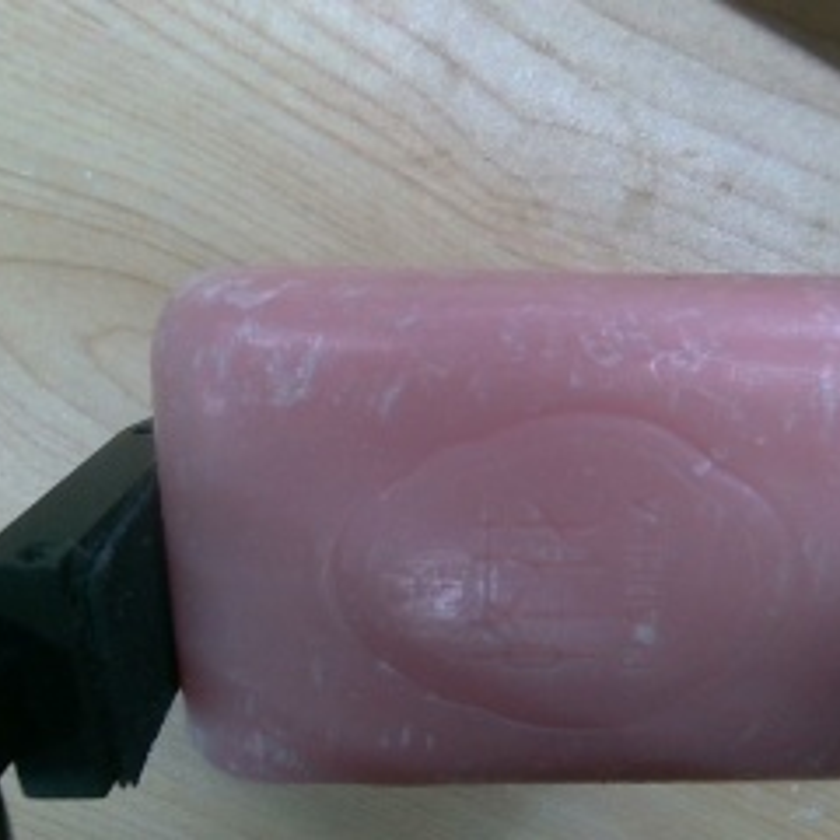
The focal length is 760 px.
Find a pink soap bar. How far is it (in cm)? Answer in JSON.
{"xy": [561, 498], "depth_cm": 6.9}
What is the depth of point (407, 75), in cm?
11.7
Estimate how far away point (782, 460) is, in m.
0.069
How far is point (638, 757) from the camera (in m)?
0.076
